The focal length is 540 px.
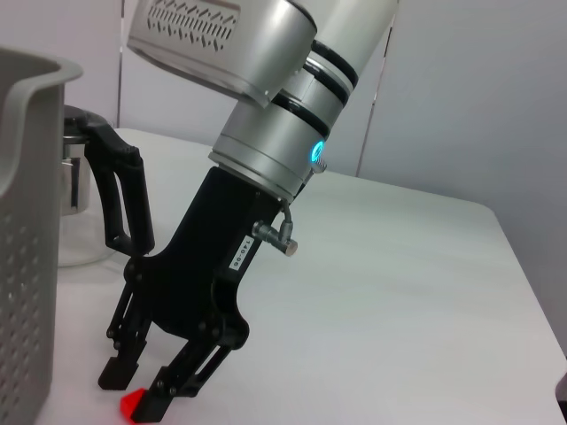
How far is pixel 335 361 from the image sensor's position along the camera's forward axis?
402 mm

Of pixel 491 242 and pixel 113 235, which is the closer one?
pixel 113 235

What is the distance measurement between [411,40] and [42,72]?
609 mm

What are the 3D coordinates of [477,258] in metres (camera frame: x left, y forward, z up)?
(-0.228, 0.623, -0.048)

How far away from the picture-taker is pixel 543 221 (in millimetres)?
832

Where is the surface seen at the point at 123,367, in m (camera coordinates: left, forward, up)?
(0.092, 0.324, -0.090)

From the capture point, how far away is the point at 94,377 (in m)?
0.349

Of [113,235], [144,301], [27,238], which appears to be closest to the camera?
[27,238]

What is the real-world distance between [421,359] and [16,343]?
0.962ft

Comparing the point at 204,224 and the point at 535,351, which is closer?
the point at 204,224

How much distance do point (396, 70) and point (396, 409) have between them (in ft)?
1.803

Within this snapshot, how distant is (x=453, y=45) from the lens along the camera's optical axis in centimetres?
76.1

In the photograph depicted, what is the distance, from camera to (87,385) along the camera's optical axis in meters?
0.342

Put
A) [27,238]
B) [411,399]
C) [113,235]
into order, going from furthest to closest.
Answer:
[113,235] > [411,399] > [27,238]

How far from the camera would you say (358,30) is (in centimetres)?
27.8

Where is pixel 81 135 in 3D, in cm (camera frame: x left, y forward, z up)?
(15.4, 42.6, 6.4)

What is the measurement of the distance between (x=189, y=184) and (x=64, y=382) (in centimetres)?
37.5

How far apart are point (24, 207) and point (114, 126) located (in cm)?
65.9

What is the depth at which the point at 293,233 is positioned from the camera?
60.1 centimetres

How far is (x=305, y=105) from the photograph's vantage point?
27.6 cm

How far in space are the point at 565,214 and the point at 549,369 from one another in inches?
17.91

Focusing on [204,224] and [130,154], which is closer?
[204,224]

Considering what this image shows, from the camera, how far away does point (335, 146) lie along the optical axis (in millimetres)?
846
